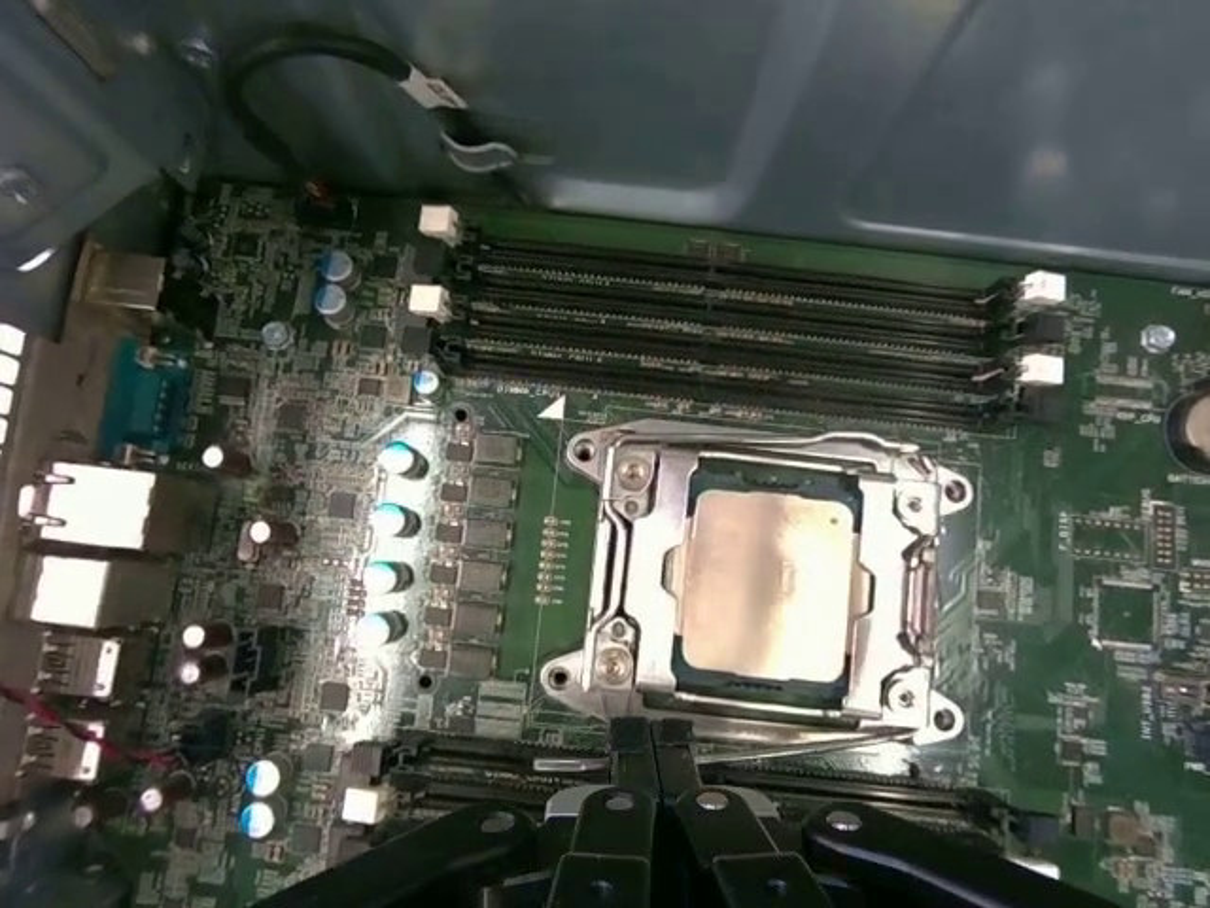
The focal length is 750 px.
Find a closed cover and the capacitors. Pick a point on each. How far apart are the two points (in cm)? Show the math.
Closed cover: pixel (624, 570), depth ≈ 18.1 cm
Capacitors: pixel (388, 513), depth ≈ 17.9 cm
Gap in the image plane ≈ 5.8 cm
Depth gap = 18.1 − 17.9 = 0.2 cm
Distance = √(gap in the image plane² + depth gap²) = √(5.8² + 0.2²) = 5.8 cm
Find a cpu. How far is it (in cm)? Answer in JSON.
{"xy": [766, 574], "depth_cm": 17.8}
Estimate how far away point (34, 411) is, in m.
0.156
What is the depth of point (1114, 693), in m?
0.183
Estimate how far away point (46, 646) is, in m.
0.165
